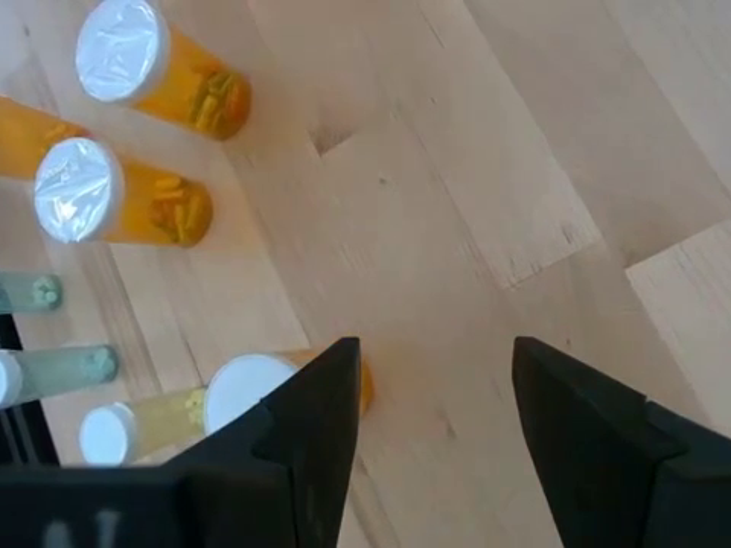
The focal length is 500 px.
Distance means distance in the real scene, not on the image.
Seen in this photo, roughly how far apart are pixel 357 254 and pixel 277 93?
0.312 feet

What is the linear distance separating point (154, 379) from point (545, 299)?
213 millimetres

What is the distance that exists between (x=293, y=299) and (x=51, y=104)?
0.695ft

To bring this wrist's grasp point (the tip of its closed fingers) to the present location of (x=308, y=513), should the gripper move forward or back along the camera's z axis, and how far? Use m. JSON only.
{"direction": "back", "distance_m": 0.043}

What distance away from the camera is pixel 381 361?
0.229 metres

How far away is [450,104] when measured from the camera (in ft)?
0.725

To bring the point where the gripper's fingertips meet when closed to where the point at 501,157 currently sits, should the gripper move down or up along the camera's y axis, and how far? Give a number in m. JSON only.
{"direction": "up", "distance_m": 0.070}

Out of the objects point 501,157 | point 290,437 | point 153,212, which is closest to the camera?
point 290,437

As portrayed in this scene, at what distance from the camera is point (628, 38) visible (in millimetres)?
193

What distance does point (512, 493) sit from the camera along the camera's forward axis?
0.205m

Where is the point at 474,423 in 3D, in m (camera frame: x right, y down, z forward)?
(0.048, 0.065, 0.212)

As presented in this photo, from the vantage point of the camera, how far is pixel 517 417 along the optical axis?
0.673ft

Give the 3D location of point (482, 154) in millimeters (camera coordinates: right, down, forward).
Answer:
(52, -53, 215)

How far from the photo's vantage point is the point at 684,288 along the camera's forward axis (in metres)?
0.182

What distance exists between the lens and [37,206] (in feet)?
0.720

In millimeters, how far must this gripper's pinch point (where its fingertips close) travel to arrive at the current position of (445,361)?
113

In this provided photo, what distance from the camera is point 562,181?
0.660 ft

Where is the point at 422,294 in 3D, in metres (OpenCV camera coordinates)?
(0.026, 0.009, 0.223)

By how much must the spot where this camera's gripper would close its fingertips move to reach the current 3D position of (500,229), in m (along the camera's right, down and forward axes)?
(0.040, -0.038, 0.102)

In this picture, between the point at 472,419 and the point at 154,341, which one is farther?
the point at 154,341

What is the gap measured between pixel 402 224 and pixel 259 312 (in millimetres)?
87

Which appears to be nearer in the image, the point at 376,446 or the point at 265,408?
the point at 265,408

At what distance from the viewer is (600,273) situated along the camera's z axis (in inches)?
7.64

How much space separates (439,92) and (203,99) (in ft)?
0.371

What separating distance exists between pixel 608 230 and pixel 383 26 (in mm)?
141

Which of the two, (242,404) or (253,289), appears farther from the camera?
(253,289)

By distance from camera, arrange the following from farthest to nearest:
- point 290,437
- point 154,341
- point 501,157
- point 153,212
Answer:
point 154,341, point 153,212, point 501,157, point 290,437
